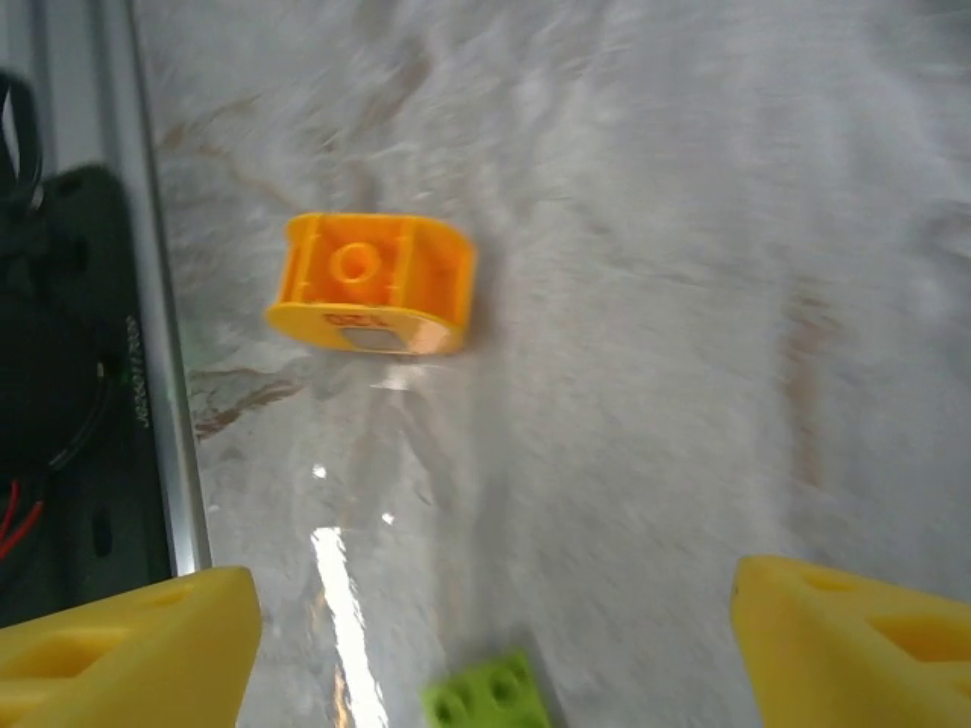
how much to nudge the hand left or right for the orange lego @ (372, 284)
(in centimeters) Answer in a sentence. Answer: The left/right gap between the gripper fingers and the orange lego @ (372, 284) measures 3.5 centimeters left.
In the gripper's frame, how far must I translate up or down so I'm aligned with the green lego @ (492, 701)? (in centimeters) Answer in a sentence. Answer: The up/down offset of the green lego @ (492, 701) from the tool axis, in the end effector's frame, is 7.9 centimeters down.
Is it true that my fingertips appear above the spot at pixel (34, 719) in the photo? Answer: Yes.
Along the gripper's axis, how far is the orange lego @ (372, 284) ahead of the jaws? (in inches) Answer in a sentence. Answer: The fingertips would draw even with the orange lego @ (372, 284) after a forward move of 3.9 inches.
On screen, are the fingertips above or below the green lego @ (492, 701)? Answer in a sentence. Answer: In the image, the fingertips are above the green lego @ (492, 701).
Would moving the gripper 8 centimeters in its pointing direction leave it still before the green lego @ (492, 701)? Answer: no
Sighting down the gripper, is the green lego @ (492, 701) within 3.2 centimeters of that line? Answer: no
